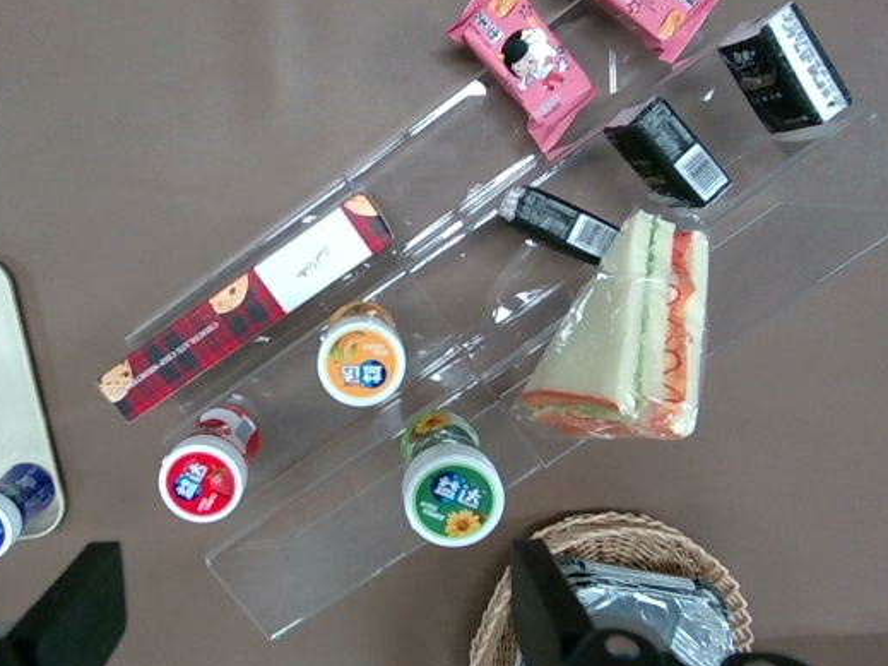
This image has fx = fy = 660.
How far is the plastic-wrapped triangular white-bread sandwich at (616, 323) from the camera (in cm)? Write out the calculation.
Real size: about 7.7 cm
Opposite edges: (563, 317), (705, 333)
Size in the image = sqrt((705 - 563)^2 + (333 - 317)^2) = 143 px
Depth = focal length * real size / size in the image = 660 * 7.7 / 143 = 35.5 cm
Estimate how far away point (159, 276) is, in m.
0.57
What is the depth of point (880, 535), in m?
0.60
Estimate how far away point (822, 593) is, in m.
0.61
